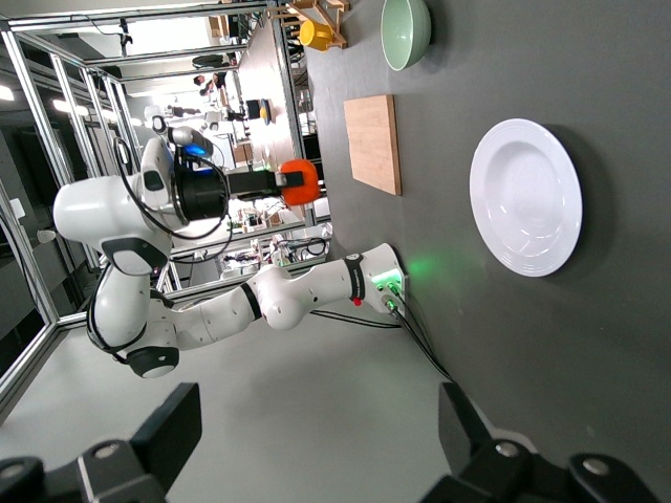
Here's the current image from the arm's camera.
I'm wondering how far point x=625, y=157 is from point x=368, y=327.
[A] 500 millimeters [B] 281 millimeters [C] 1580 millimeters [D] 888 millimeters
D
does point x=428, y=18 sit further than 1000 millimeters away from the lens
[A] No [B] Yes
A
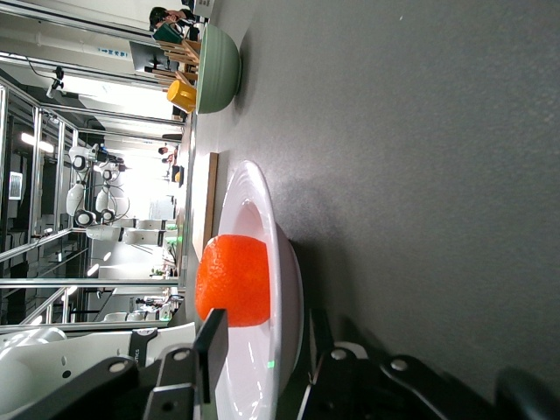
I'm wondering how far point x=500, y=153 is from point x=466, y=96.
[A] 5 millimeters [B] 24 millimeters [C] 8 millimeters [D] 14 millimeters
B
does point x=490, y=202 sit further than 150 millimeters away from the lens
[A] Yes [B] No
B
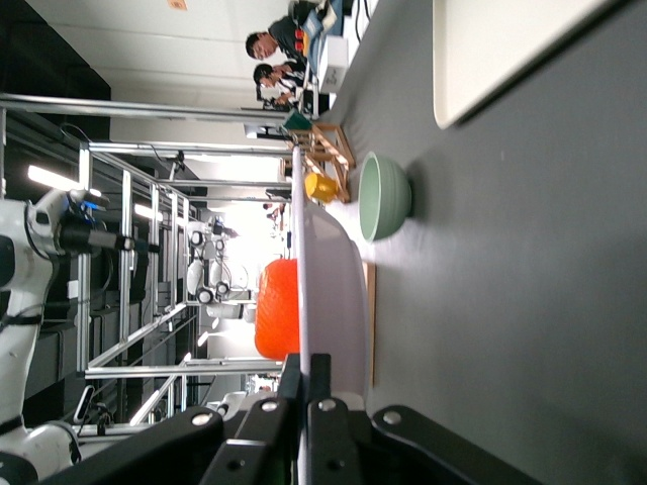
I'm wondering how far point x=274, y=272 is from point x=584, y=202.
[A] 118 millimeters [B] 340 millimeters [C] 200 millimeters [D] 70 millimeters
C
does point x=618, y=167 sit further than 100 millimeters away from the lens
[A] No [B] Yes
B
